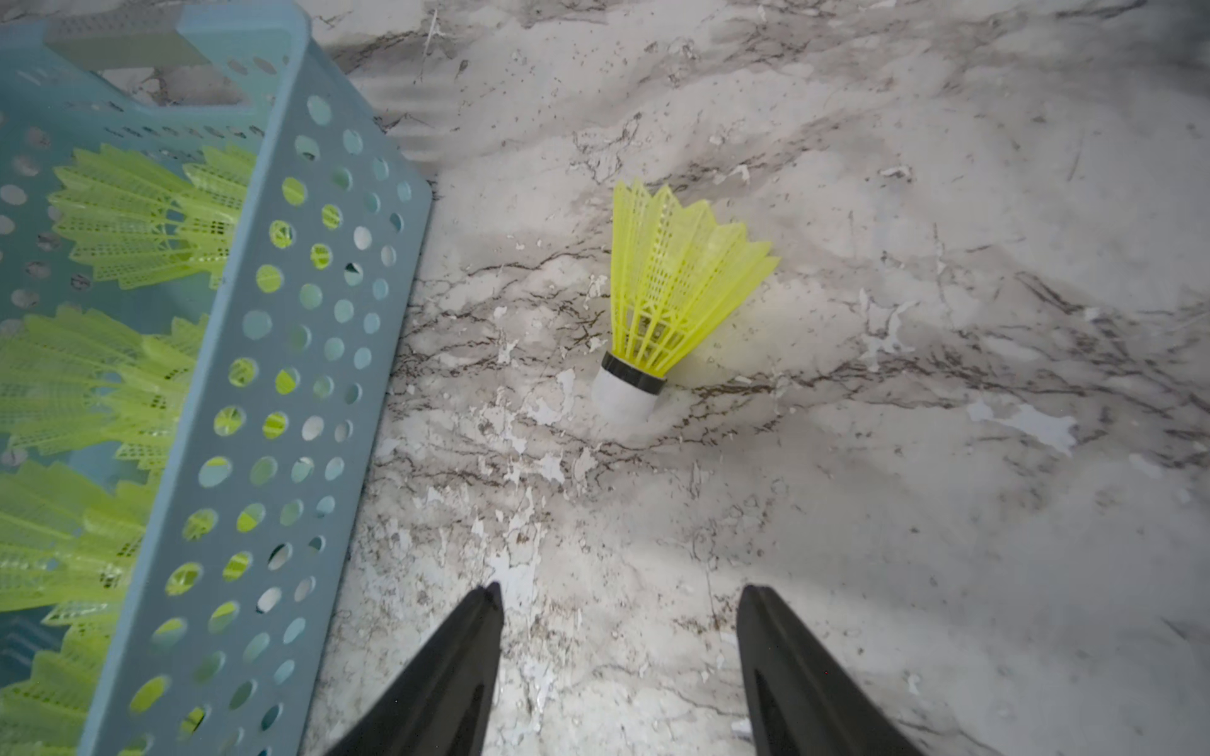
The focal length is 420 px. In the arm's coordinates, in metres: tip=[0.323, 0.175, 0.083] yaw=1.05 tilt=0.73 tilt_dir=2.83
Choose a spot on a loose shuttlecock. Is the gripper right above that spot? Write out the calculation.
Loose shuttlecock: pixel (674, 281)
Where the gripper would land: (645, 563)
Gap right in the picture ~ 0.016 m
Gap up in the picture ~ 0.086 m
Picture right, in the arm's axes = (cos(yaw), sin(yaw)) = (cos(1.05), sin(1.05)) = (0.498, 0.867)
Picture up, in the arm's axes = (-sin(yaw), cos(yaw)) = (-0.867, 0.498)
Move = gap right * picture right + gap up * picture up = 0.016 * (0.498, 0.867) + 0.086 * (-0.867, 0.498) = (-0.067, 0.057) m
Target = tip + move = (0.323, 0.175) + (-0.067, 0.057) = (0.256, 0.232) m
Length of the move = sqrt((-0.067)**2 + 0.057**2) = 0.088 m
Lined up (within 0.02 m)? 0.088 >= 0.02, so no
